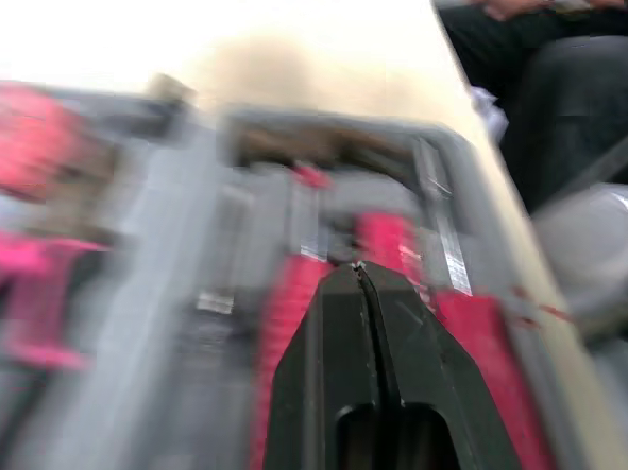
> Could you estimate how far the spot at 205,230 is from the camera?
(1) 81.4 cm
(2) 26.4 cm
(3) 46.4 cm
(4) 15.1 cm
(4)
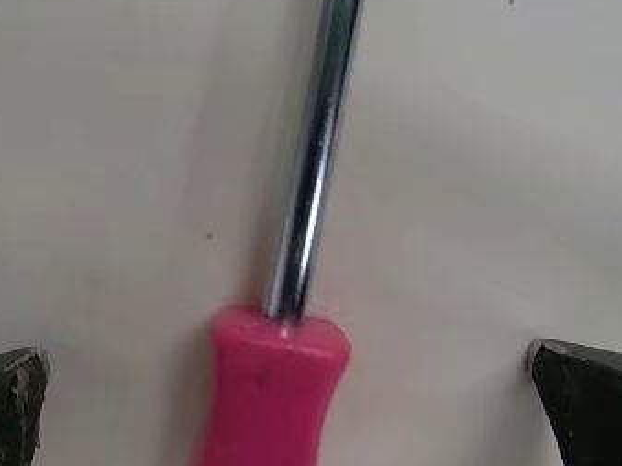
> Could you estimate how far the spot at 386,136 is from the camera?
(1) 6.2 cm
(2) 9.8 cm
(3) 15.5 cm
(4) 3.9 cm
(2)
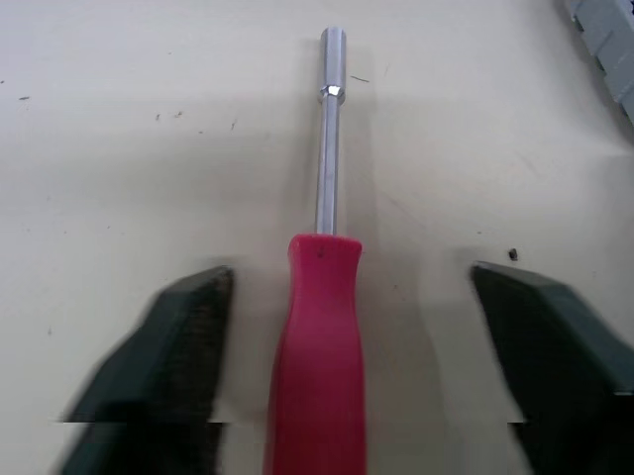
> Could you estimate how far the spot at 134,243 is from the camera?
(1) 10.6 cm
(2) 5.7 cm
(1)
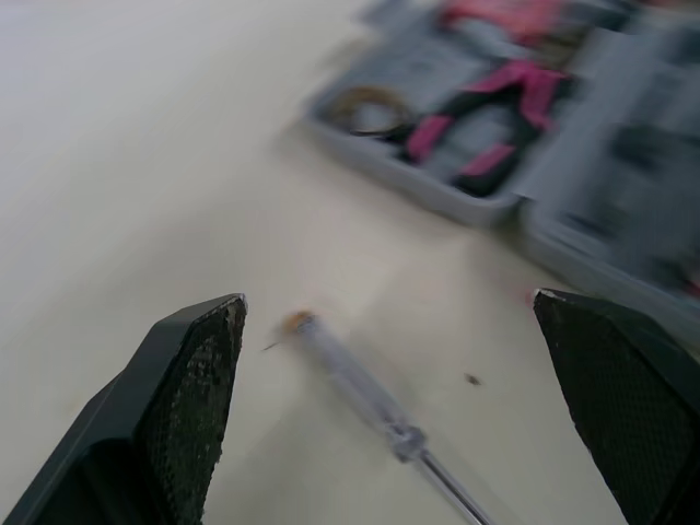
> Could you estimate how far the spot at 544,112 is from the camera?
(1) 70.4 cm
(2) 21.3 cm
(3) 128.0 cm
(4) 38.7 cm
(2)
